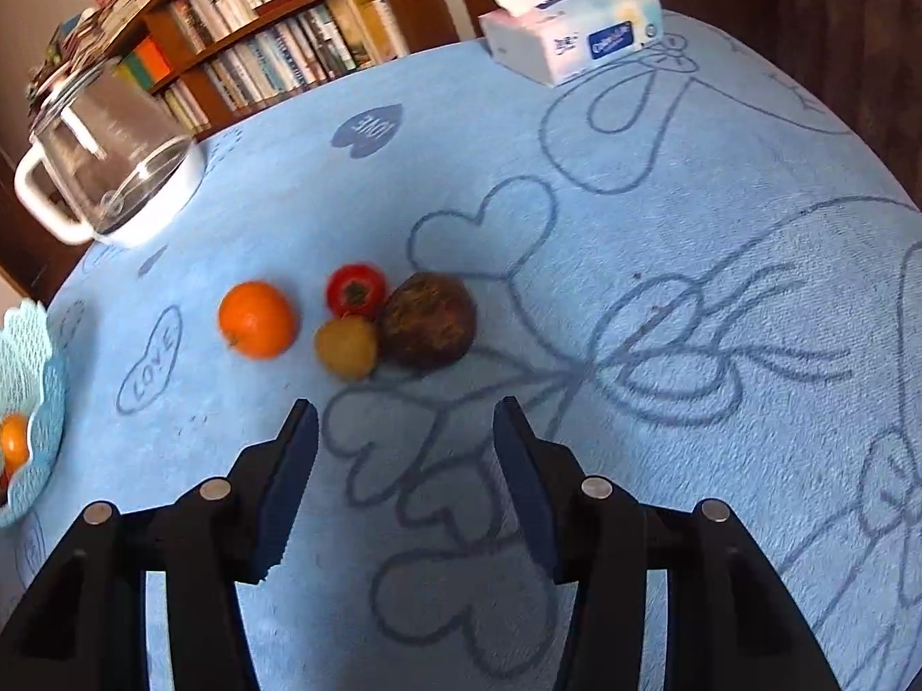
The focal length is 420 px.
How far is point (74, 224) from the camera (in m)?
0.38
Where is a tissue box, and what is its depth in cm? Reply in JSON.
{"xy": [574, 35], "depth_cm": 23.5}
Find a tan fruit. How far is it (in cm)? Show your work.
Location: (347, 346)
Endpoints: (314, 348), (377, 348)
Size in pixels = 377 - 314 = 63 px
Physical size: about 2.6 cm
Depth = focal length * physical size / size in pixels = 420 * 2.6 / 63 = 17.3 cm
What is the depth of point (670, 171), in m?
0.17
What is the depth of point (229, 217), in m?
0.31
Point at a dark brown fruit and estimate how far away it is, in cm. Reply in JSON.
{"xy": [427, 321], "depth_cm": 15.6}
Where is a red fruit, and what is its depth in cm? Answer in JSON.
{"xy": [357, 288], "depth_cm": 17.7}
